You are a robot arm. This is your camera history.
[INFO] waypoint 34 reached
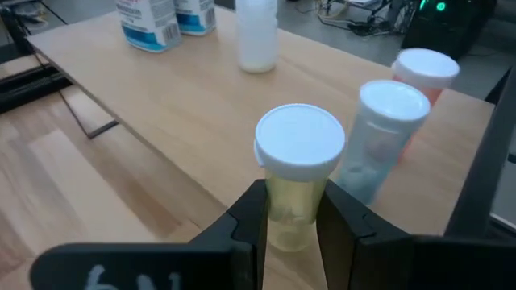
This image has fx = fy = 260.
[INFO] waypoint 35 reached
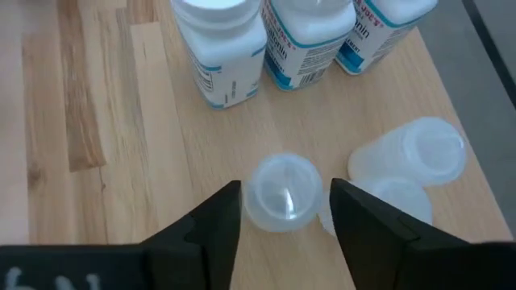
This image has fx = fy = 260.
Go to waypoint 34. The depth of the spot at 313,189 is 81 mm.
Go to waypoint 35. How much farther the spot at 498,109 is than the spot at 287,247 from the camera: 1070 mm.
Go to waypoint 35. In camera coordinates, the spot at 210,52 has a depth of 117 mm.
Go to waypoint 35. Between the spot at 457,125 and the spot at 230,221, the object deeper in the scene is the spot at 457,125.
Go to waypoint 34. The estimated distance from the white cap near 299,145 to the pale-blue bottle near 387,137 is 54 mm.
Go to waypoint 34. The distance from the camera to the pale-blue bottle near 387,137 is 108 mm.
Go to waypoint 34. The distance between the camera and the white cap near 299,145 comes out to 74 mm.
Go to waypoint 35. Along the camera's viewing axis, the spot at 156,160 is 308 mm out.
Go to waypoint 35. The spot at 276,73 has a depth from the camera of 170 mm.
